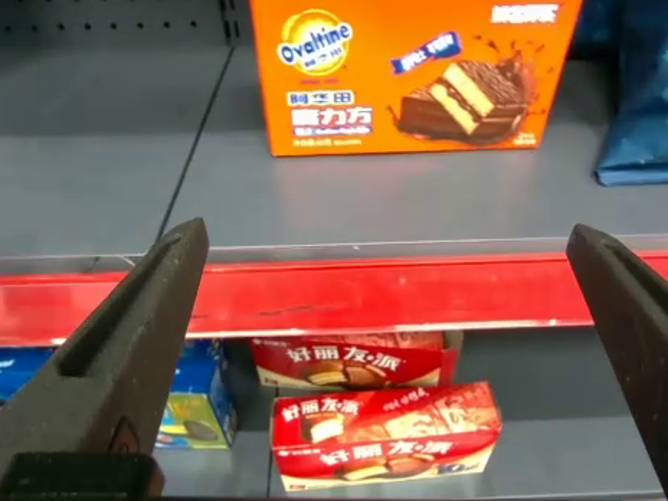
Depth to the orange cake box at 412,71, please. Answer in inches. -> around 10.7 in
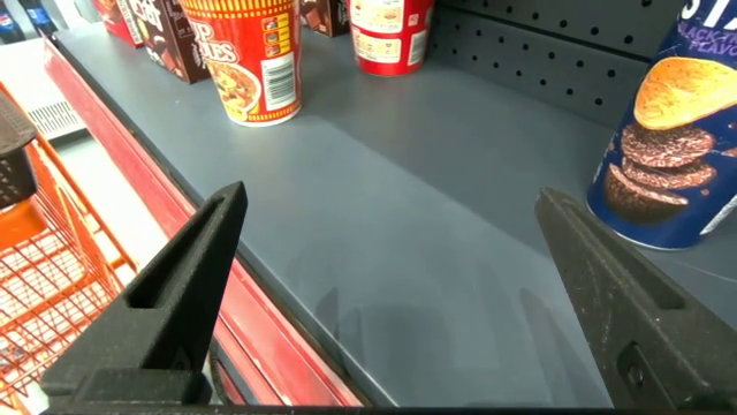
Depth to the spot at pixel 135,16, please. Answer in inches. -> around 14.4 in
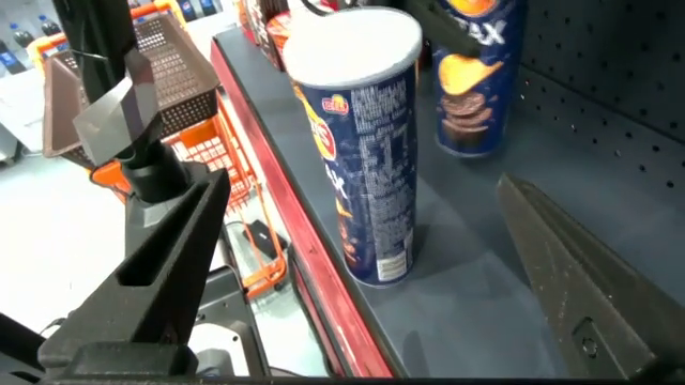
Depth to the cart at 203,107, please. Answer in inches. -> around 28.4 in
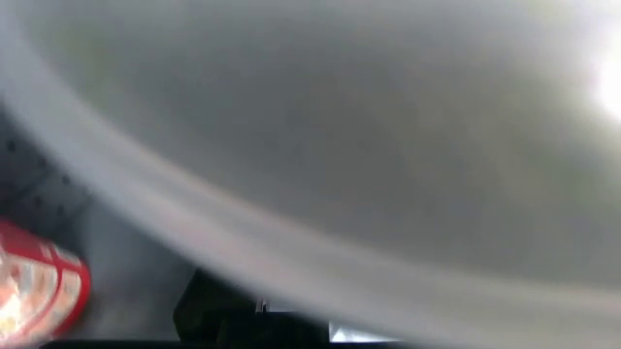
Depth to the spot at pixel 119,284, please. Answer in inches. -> around 9.5 in
